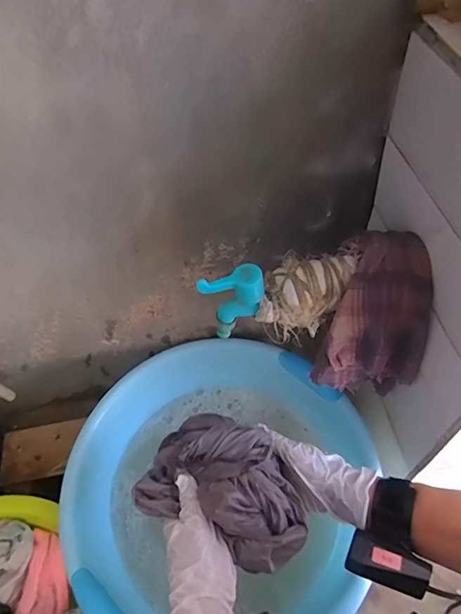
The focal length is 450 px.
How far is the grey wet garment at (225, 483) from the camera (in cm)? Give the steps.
Opposite edges: (160, 446), (308, 532)
True size ≈ 16.1 cm
Size in the image = sqrt((308 - 160)^2 + (532 - 446)^2) = 171 px
Distance = focal length * true size / size in the image = 450 * 16.1 / 171 = 42.4 cm
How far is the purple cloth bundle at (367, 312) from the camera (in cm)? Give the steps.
Opposite edges: (392, 230), (350, 391)
True size ≈ 19.0 cm
Size in the image = sqrt((392 - 350)^2 + (391 - 230)^2) = 166 px
Distance = focal length * true size / size in the image = 450 * 19.0 / 166 = 51.5 cm
